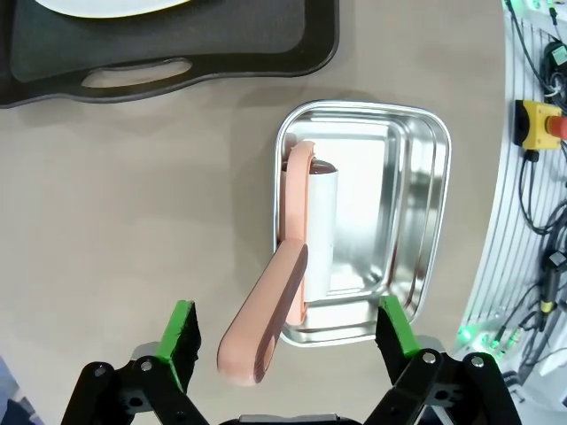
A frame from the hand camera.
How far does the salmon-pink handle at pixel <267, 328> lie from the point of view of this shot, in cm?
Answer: 13.0cm
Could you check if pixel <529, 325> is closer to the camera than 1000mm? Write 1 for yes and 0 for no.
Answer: 1
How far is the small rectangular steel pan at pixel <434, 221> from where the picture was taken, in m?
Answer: 0.228m
